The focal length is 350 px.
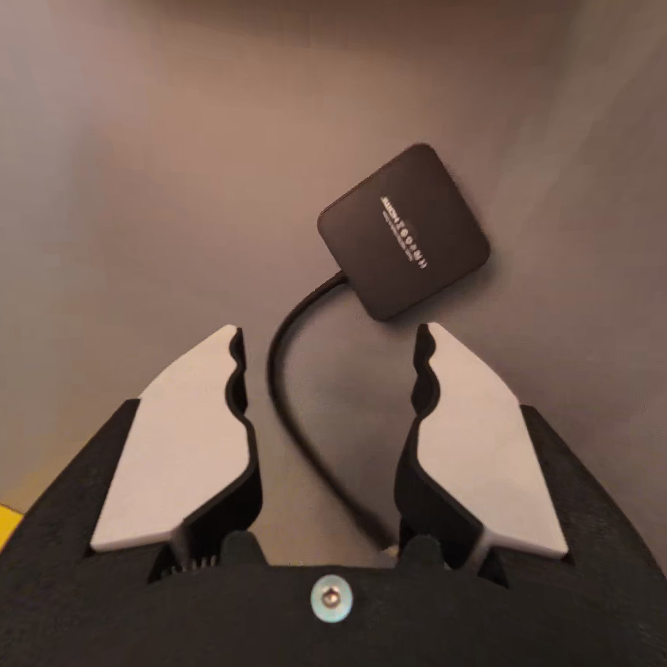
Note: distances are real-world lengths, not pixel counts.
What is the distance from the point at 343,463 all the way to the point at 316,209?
0.14 meters

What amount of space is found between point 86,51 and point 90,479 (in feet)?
0.81

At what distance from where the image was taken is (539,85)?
0.510 feet

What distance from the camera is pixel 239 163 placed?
0.625ft

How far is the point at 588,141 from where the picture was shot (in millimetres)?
153

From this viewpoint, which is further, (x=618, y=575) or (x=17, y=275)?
(x=17, y=275)

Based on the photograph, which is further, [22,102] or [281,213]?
[22,102]

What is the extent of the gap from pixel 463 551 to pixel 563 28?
200mm

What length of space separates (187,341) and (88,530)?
0.16 m

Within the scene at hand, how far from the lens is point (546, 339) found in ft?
0.54

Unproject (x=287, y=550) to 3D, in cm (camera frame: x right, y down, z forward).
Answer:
(-2.8, 13.3, 20.9)

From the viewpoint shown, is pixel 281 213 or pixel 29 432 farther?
pixel 29 432

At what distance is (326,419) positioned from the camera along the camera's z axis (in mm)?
194

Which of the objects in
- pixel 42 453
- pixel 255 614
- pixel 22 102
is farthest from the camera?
pixel 42 453

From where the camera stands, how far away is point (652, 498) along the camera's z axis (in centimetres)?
15.8

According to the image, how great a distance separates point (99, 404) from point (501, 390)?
0.800 ft

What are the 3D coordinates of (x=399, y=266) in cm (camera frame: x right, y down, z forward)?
(3.0, -3.0, 16.1)

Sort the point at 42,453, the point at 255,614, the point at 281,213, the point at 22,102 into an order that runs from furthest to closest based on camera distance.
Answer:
the point at 42,453 > the point at 22,102 > the point at 281,213 > the point at 255,614

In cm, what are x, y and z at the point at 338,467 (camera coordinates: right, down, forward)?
(0.3, 7.6, 19.5)

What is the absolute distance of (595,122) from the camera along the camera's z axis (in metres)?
0.15

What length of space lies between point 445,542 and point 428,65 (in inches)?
7.45

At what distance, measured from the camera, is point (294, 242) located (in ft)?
0.62

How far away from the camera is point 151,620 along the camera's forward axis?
0.04 metres
